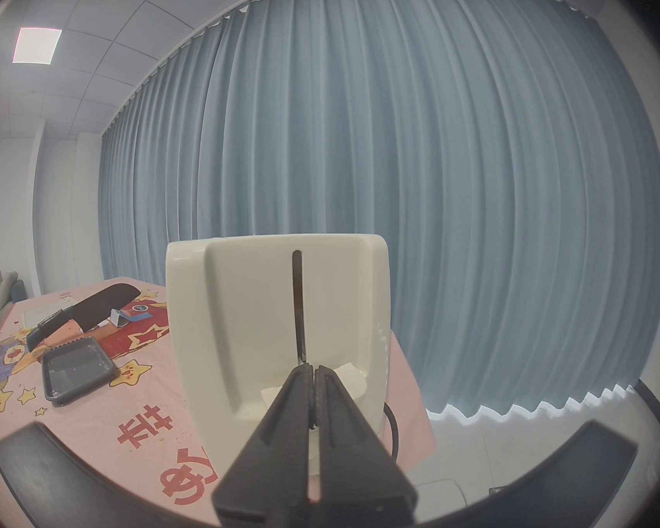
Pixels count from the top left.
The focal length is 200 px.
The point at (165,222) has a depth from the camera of 124.8 centimeters.
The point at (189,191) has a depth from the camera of 109.1 centimeters.
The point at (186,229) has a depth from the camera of 115.0 centimeters.
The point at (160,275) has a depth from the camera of 138.6 centimeters.
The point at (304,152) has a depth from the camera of 85.1 centimeters.
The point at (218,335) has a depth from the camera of 7.6 centimeters.
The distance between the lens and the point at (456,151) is 65.6 centimeters.
